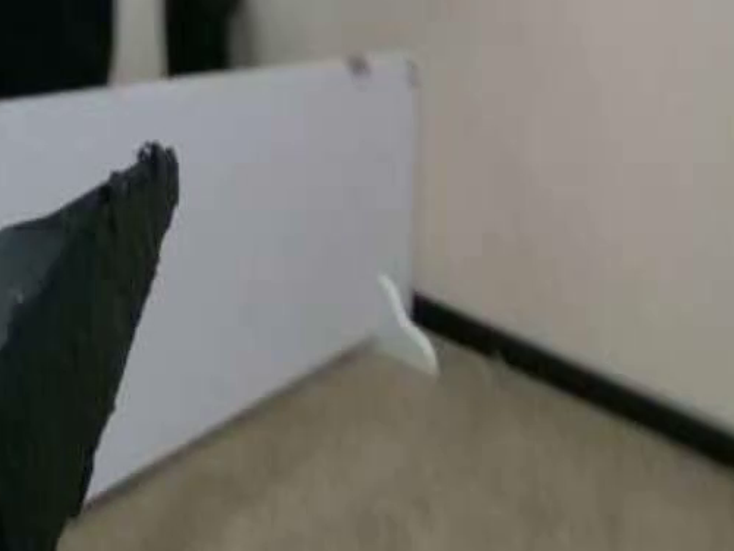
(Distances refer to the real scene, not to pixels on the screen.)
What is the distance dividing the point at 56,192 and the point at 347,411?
56.8 cm

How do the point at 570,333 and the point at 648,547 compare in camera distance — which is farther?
the point at 570,333

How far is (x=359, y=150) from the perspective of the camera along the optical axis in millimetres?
1232

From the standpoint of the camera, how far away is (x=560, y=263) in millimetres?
1236

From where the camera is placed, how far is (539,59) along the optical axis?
1183 mm

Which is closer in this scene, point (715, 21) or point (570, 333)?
point (715, 21)

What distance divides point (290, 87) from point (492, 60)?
38.3cm

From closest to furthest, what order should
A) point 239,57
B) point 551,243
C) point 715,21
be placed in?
point 715,21
point 551,243
point 239,57

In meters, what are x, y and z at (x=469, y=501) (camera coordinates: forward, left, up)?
(1.065, -0.151, -0.245)

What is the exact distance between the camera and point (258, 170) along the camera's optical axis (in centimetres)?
107.6

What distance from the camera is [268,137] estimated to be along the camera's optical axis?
1076 mm

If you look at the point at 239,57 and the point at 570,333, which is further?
the point at 239,57

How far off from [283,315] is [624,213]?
0.57 meters

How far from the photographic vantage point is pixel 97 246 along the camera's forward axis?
3.90 inches

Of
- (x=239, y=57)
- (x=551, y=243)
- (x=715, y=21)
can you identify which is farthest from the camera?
(x=239, y=57)

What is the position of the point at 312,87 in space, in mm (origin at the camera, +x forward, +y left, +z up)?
(1118, 85, 223)

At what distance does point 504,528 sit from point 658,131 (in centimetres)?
50.5

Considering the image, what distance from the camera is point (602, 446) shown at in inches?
46.20

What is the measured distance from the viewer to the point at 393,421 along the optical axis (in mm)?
1225

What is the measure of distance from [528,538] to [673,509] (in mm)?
237

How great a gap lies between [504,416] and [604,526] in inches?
9.83

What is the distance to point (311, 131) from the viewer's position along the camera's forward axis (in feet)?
3.73

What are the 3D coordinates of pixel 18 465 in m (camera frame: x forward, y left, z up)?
(0.082, 0.038, -0.015)
